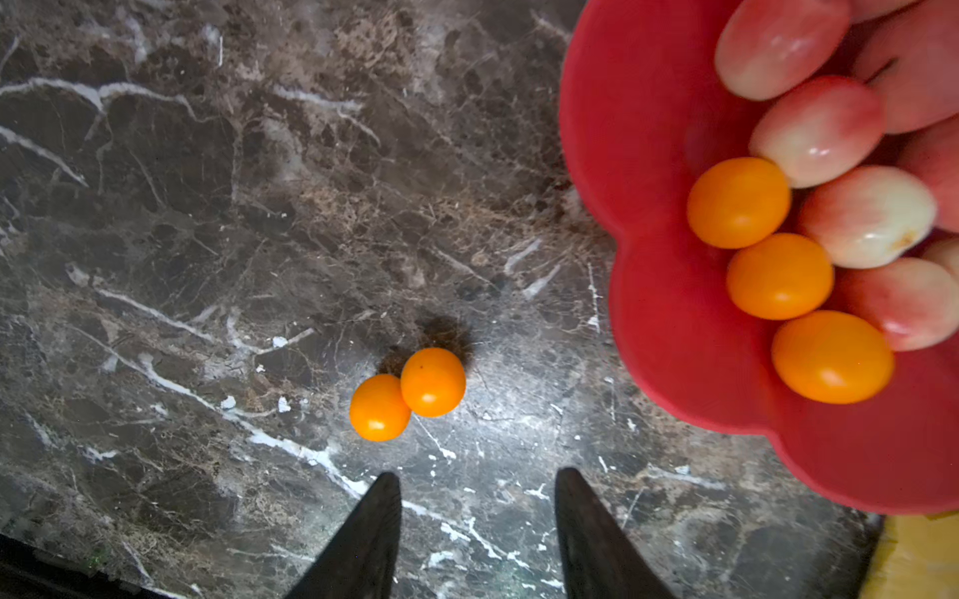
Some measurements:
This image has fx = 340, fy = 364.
Input: What would it take, sideways and vertically, for the arm to point at the red scalloped fruit bowl at (649, 130)? Answer in a sentence.
Output: To center the red scalloped fruit bowl at (649, 130) on the tool axis, the gripper moves 67 mm to the right and 84 mm up.
Input: what's the forward distance to the red scalloped fruit bowl at (649, 130) from the fingertips along the gripper's axis
Answer in a sentence.
Output: The fingertips would draw level with the red scalloped fruit bowl at (649, 130) after a forward move of 86 mm.
